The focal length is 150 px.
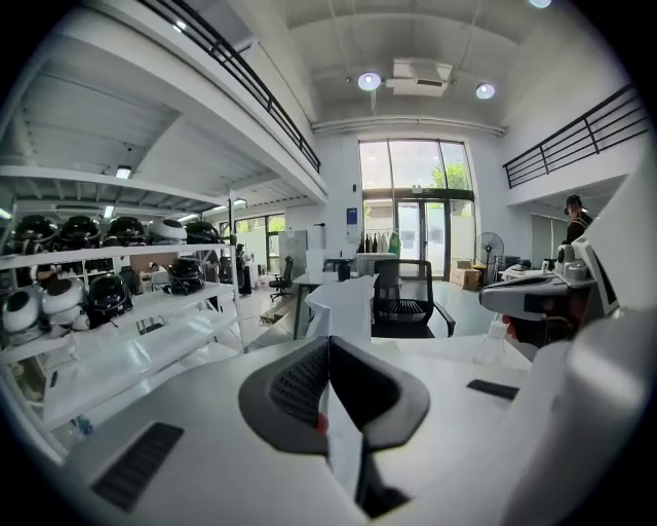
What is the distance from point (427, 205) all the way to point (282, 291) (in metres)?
6.37

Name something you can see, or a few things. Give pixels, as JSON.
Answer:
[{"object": "sheet", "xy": [347, 307]}]

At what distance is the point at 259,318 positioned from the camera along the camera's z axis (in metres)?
3.58

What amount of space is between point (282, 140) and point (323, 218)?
135.85 inches

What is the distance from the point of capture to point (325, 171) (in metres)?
5.55

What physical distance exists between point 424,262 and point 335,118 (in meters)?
6.48

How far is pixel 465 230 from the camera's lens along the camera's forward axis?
4.91 meters

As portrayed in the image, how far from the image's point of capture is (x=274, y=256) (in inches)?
265.52

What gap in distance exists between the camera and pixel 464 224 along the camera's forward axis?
16.123 feet

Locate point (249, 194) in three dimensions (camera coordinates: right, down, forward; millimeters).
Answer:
(-2673, -2197, 4813)

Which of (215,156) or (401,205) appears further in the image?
(401,205)

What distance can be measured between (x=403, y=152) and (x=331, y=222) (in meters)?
4.14

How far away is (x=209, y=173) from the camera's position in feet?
9.36

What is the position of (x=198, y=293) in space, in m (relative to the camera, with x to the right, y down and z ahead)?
(-1.436, 0.387, 1.422)

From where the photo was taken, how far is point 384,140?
524.8 cm

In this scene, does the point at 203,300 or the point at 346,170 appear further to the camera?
the point at 346,170

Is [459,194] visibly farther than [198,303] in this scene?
Yes

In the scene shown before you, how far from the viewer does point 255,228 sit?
6766mm
